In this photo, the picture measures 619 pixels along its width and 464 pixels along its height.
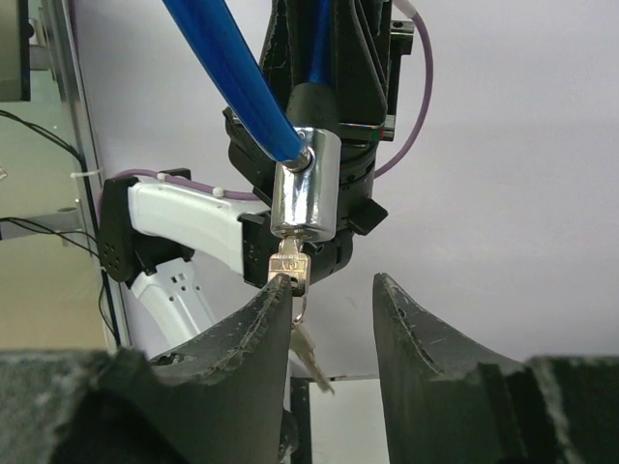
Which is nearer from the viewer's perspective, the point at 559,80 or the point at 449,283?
the point at 559,80

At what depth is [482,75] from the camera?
653mm

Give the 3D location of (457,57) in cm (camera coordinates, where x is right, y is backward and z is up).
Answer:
(23.6, -64.4, 27.7)

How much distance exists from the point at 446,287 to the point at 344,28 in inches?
27.02

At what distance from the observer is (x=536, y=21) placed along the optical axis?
629 millimetres

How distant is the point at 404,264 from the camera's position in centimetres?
75.1

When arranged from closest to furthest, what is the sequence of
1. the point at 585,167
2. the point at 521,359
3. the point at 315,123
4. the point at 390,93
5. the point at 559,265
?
the point at 315,123 < the point at 390,93 < the point at 585,167 < the point at 559,265 < the point at 521,359

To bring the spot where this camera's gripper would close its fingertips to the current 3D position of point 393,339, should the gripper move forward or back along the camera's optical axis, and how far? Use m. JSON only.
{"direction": "back", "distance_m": 0.054}

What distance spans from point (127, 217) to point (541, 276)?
0.714 meters

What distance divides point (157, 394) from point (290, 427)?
47.7 centimetres

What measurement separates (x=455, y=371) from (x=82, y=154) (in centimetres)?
71.0

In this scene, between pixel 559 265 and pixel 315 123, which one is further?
pixel 559 265

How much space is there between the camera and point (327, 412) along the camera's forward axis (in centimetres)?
65.7

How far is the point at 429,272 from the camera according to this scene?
757 millimetres

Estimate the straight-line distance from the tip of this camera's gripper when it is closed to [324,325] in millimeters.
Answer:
655

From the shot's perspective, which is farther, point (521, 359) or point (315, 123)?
point (521, 359)

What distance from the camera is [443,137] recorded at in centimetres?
68.2

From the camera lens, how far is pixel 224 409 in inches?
2.50

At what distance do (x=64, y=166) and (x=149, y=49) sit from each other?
22.3 cm

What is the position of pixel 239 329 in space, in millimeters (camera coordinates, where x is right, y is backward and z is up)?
(-16, -95, -22)

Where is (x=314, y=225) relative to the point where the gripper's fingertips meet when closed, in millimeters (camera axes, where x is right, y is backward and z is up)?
(-6, 6, 20)

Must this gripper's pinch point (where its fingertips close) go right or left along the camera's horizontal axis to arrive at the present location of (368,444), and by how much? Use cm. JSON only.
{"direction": "right", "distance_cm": 7.8}

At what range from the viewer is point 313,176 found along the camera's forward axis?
145 millimetres

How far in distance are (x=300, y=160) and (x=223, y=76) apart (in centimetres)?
4.6

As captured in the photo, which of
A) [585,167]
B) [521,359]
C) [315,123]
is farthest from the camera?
[521,359]

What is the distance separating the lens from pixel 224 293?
0.753 m

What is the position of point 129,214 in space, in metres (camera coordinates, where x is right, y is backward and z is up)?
(-0.186, -0.441, 0.019)
